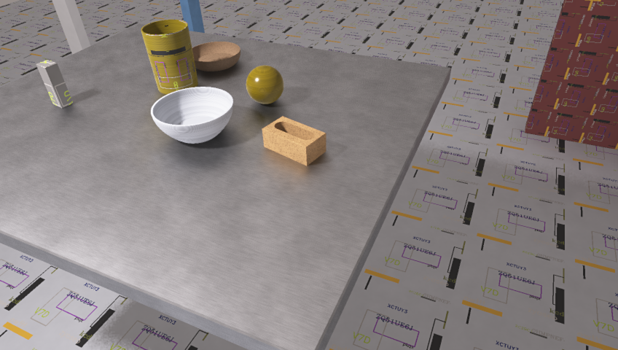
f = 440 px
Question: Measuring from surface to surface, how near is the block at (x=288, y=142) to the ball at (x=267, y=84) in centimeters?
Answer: 8.5 cm

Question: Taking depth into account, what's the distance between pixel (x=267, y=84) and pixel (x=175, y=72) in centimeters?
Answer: 19.0 cm

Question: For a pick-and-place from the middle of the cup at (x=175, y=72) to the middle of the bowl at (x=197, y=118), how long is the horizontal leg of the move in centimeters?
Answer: 19.4 cm

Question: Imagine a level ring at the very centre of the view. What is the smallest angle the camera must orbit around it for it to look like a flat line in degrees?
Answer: 37°

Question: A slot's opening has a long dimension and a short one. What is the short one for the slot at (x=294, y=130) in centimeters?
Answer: 2.4 cm

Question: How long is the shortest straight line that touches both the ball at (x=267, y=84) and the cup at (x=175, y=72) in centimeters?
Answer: 12.6 cm

